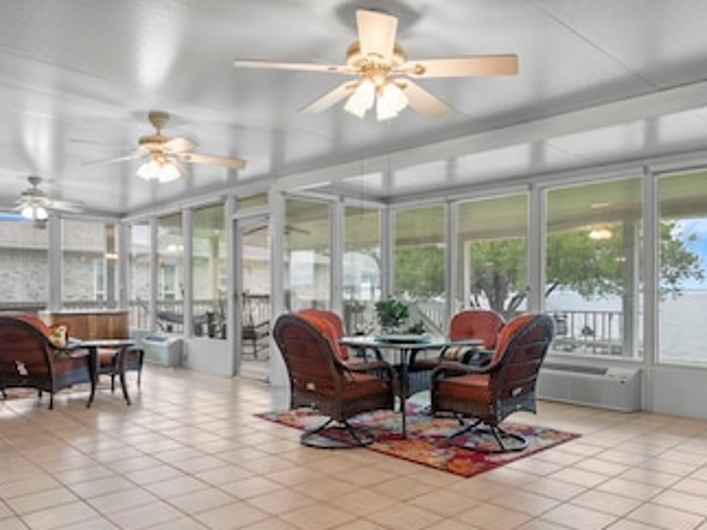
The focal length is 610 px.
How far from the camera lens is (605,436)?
468cm

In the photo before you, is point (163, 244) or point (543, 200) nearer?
point (543, 200)

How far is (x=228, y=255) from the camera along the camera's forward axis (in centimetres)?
827

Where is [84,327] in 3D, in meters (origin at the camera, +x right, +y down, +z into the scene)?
(-4.16, 0.98, 9.71)

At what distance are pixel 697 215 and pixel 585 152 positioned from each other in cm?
124

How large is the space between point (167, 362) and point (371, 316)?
10.6ft

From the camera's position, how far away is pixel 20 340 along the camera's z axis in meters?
5.57

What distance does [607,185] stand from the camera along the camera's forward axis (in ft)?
20.7

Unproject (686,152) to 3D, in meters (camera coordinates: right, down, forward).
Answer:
(3.07, -1.03, 5.55)

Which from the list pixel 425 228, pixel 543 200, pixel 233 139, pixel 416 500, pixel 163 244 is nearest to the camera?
pixel 416 500

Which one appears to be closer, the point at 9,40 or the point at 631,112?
the point at 9,40

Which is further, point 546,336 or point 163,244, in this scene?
point 163,244

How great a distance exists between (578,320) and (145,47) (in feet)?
16.2

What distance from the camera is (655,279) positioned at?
5821 mm

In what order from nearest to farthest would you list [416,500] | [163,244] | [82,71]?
[416,500] < [82,71] < [163,244]

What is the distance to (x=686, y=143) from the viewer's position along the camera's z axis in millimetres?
5242

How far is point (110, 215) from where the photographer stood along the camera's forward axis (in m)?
10.6

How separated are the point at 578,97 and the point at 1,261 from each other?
898cm

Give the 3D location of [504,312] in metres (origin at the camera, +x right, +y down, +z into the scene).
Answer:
(1.79, 0.56, 7.13)

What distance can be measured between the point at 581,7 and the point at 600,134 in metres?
2.15

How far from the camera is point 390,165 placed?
6.02 m

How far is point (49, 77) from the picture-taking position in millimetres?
4161

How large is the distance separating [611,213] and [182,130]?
14.0 feet
